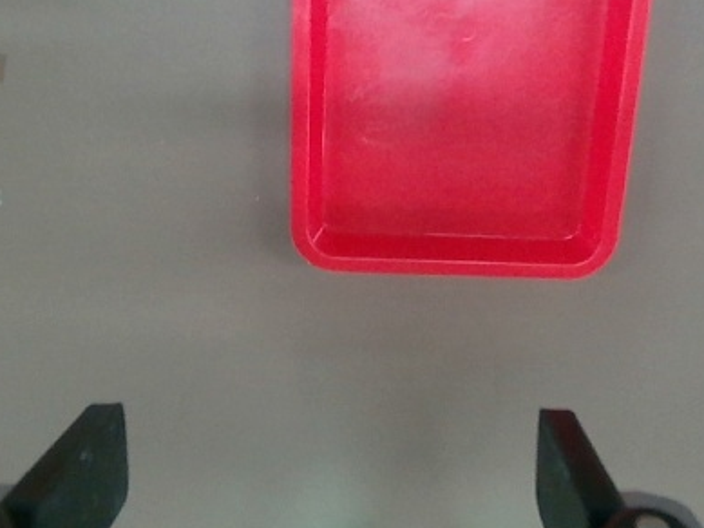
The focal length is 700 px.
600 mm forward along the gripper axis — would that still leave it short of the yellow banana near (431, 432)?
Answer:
Not in the image
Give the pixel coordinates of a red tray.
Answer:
(317, 56)
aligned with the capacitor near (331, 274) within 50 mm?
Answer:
Not visible
